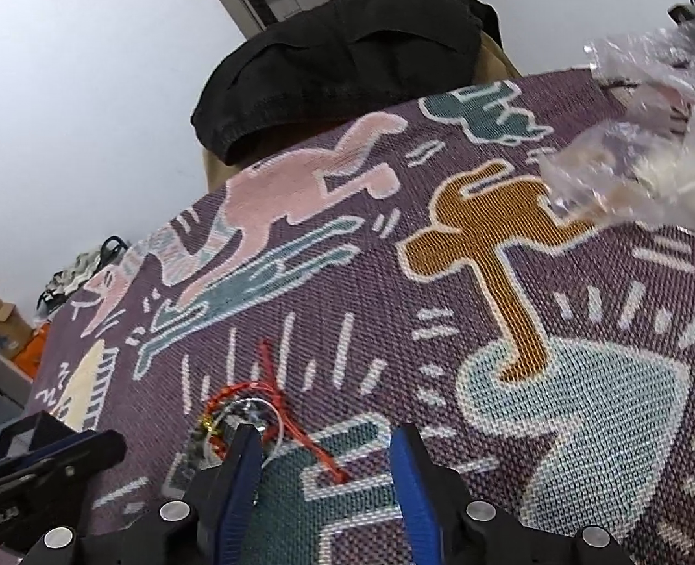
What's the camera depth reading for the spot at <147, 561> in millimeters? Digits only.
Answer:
54
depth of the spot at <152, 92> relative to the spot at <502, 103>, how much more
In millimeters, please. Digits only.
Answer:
1024
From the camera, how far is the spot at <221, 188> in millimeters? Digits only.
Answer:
420
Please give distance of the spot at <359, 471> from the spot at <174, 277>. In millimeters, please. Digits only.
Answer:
321
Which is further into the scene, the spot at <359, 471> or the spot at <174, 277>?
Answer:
spot at <174, 277>
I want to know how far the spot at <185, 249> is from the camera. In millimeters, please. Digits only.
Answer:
434
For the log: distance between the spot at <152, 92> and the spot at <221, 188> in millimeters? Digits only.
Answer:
1339
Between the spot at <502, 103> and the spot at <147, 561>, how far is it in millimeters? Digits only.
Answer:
416
